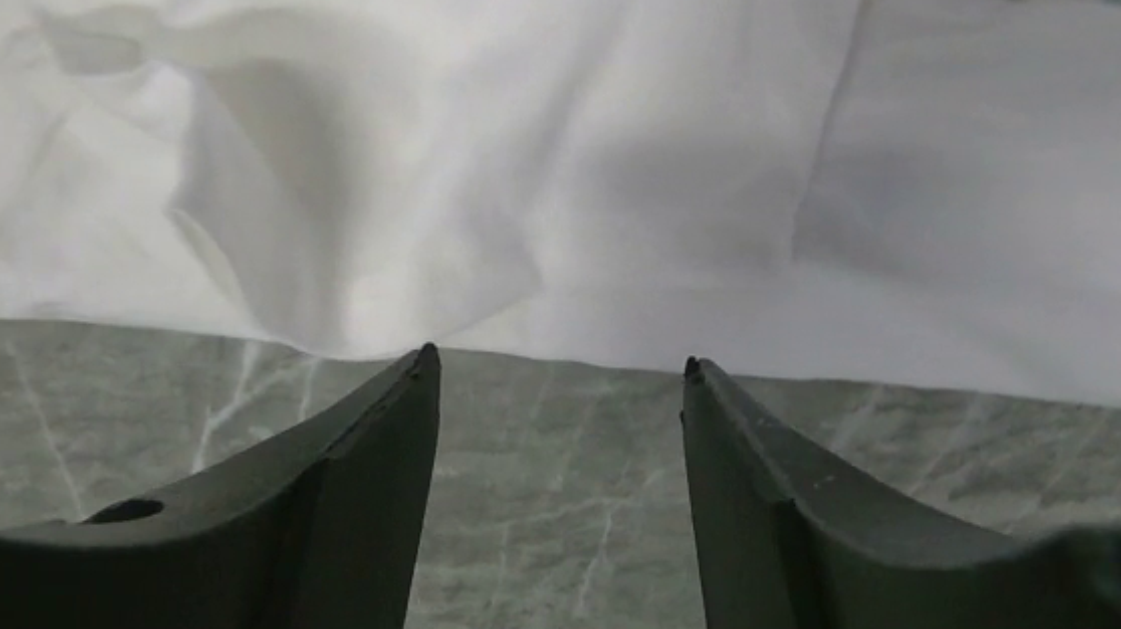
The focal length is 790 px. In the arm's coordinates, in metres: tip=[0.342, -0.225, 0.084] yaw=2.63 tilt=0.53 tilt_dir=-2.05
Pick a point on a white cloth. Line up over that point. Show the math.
White cloth: pixel (342, 73)
Spot straight below the gripper: (579, 254)
Error right in the image ≈ -0.061 m
Error up in the image ≈ 0.048 m
Image right, in the arm's axes = (cos(yaw), sin(yaw)) = (cos(2.63), sin(2.63)) = (-0.872, 0.490)
Image up, in the arm's axes = (-sin(yaw), cos(yaw)) = (-0.490, -0.872)
Move = error right · image right + error up · image up = -0.061 · (-0.872, 0.490) + 0.048 · (-0.490, -0.872) = (0.030, -0.072) m
Target = tip + move = (0.342, -0.225) + (0.030, -0.072) = (0.372, -0.297) m
Length of the move = √(0.030² + (-0.072)²) = 0.078 m
Already lined up (within 0.02 m)? 0.078 ≥ 0.02, so no
